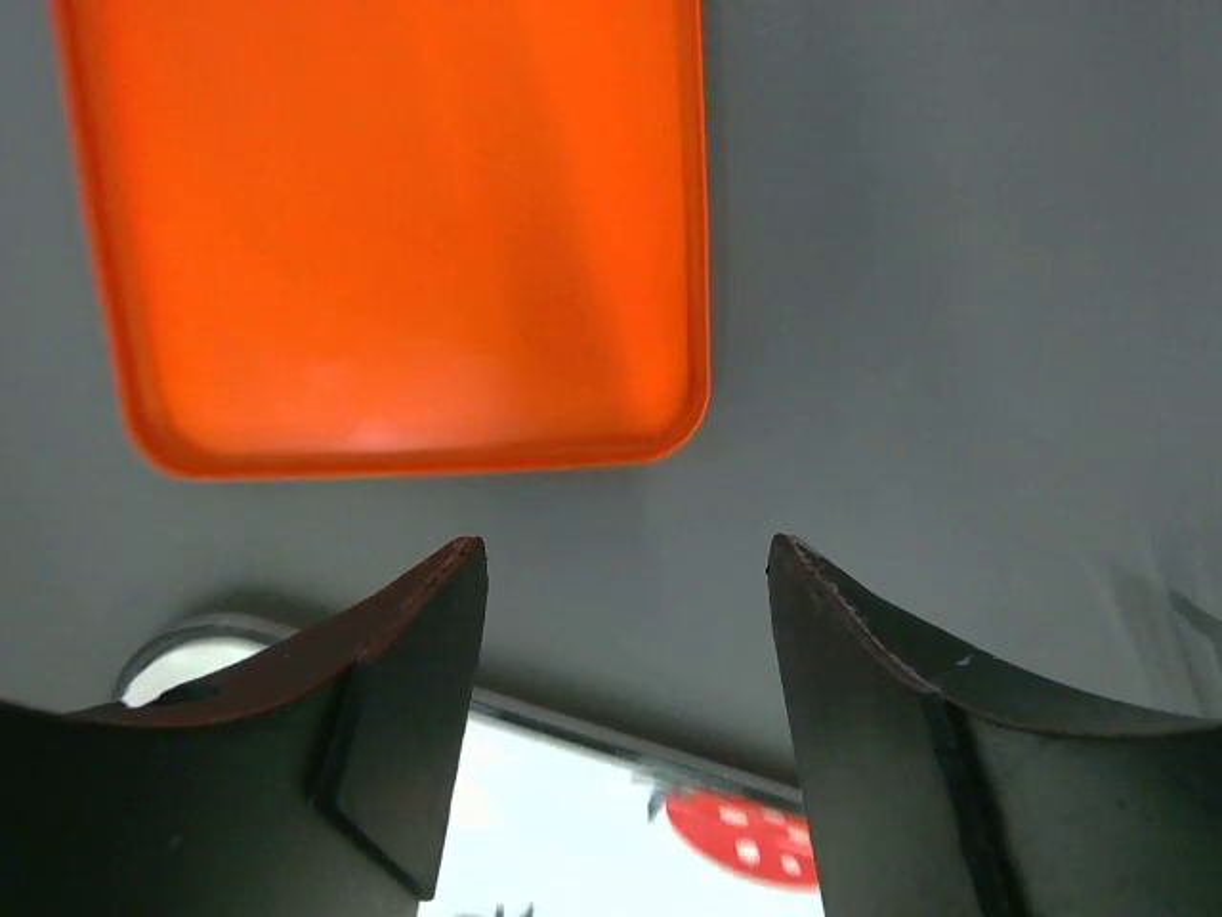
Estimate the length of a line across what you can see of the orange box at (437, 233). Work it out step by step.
Physical size ≈ 18.6 cm
Endpoints: (94, 240), (705, 229)
Apparent size = √((705 - 94)² + (240 - 229)²) = 611 px
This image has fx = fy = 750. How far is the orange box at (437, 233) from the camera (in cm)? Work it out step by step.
Depth = focal length · physical size / apparent size = 750 · 18.6 / 611 = 22.8 cm
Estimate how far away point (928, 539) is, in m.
0.220
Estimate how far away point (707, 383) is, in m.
0.216
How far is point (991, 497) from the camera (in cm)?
21.6
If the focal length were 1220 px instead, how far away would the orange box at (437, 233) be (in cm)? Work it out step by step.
Depth = focal length · physical size / apparent size = 1220 · 18.6 / 611 = 37.1 cm
